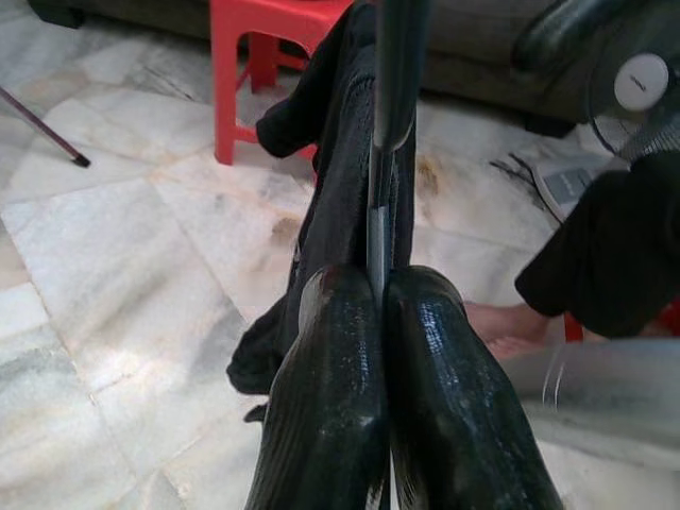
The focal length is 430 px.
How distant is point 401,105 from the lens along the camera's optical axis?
69mm

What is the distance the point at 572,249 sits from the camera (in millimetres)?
689

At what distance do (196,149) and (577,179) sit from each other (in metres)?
1.045

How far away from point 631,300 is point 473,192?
0.624 m

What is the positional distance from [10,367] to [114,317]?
0.620 feet

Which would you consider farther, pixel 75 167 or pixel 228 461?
pixel 75 167

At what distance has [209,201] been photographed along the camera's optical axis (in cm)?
104.2

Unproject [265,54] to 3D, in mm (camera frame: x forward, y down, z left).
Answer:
(1188, -552, 223)

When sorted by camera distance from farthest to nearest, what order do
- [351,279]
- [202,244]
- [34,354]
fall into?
[202,244] → [34,354] → [351,279]

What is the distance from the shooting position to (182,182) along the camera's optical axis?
105.7 cm

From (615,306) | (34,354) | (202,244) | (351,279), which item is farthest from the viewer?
(202,244)

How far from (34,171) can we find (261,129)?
100.2 cm

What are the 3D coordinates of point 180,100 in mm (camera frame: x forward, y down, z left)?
(1199, -429, 464)

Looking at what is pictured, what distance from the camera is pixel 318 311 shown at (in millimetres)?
72

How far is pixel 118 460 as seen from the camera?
733 millimetres

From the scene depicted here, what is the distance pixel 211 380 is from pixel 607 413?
0.687 meters

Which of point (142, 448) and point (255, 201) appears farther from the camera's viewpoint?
point (255, 201)

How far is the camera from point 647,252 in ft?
1.862

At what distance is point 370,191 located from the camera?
0.295 ft

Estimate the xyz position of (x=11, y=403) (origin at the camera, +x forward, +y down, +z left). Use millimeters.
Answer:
(754, 267, 593)

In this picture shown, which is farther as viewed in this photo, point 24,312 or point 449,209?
point 449,209

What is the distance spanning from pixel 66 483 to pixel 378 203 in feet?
2.851

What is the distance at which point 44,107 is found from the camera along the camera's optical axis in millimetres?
1117
